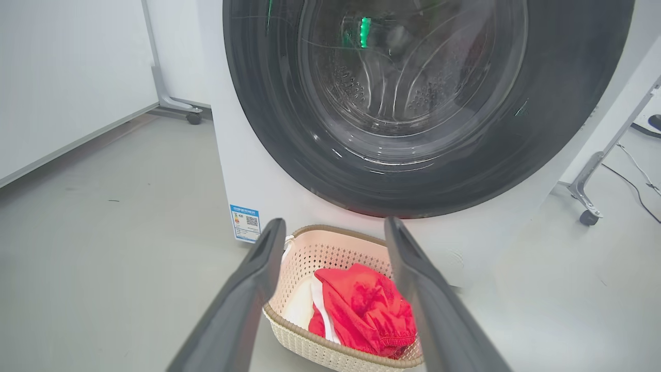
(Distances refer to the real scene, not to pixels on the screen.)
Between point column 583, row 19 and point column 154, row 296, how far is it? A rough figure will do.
approximately 70 cm

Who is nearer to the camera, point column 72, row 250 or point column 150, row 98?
point column 72, row 250

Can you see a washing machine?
yes

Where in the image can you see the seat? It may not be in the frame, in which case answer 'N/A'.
N/A

